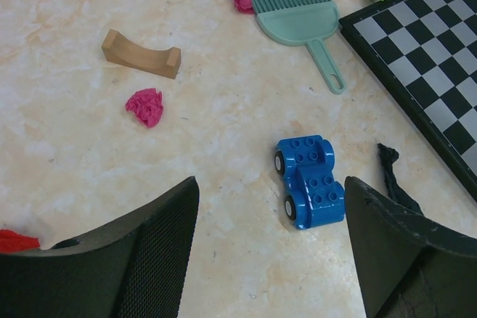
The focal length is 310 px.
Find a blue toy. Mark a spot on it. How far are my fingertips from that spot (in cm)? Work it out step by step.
Where the fingertips would meet: pixel (271, 185), depth ≈ 14.9 cm
Blue toy: pixel (314, 205), depth ≈ 29.8 cm
Forward = object depth − fingertip depth = 29.8 − 14.9 = 14.9 cm
Right of the fingertips ≈ 4.1 cm
Down from the fingertips ≈ 3.9 cm
Distance = √(forward² + right² + down²) = √(14.9² + 4.1² + 3.9²) = 15.9 cm
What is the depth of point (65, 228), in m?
0.276
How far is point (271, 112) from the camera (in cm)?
36.5
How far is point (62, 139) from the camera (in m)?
0.301
